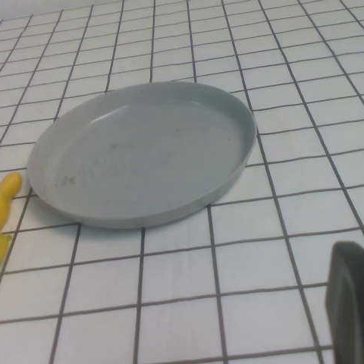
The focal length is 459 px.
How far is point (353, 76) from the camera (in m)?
0.453
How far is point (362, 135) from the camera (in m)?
0.380
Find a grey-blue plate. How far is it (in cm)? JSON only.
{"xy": [138, 151], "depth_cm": 40.1}
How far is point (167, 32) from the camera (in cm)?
60.7
